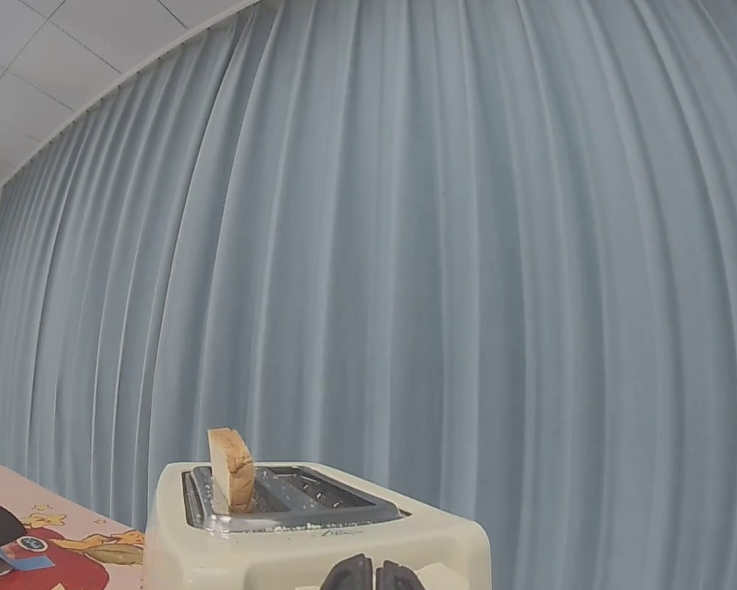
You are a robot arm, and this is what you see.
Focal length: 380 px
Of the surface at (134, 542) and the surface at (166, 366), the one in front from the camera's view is the surface at (134, 542).
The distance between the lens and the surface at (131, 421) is 1.180 m.
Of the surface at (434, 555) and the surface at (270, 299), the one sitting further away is the surface at (270, 299).
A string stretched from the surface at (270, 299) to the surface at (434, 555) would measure 1.015 m.
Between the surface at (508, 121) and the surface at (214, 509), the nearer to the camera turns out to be the surface at (214, 509).
